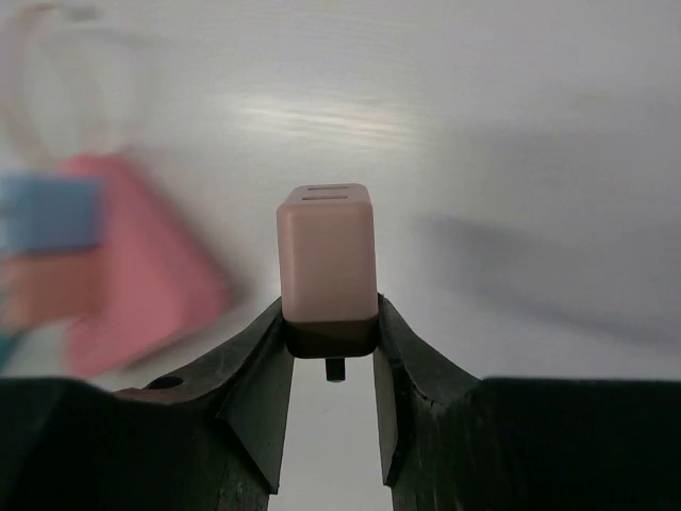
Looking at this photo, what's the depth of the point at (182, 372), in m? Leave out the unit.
0.080
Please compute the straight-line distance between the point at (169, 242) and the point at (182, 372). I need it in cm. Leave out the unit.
19.0
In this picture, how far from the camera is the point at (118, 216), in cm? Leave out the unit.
24.5
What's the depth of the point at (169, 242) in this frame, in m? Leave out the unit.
0.252
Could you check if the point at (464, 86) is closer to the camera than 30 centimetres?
Yes.
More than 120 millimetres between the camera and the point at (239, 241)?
Yes.
